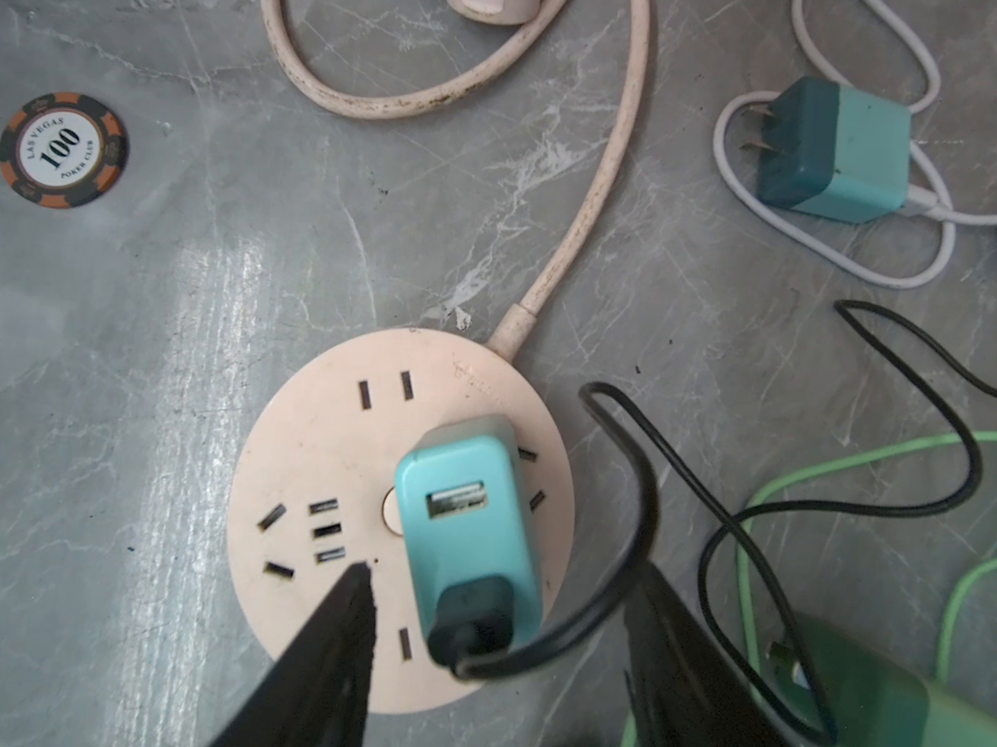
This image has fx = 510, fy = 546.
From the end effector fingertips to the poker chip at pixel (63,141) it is 20.4cm.
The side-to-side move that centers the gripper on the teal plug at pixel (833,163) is 11.7cm right.
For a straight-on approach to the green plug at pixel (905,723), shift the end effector 11.2cm right and 7.4cm down.
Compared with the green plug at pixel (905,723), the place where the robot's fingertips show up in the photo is higher.
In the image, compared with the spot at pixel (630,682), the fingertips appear higher.
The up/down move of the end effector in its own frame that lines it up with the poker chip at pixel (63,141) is 5.4cm up.
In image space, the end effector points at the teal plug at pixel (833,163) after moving up.
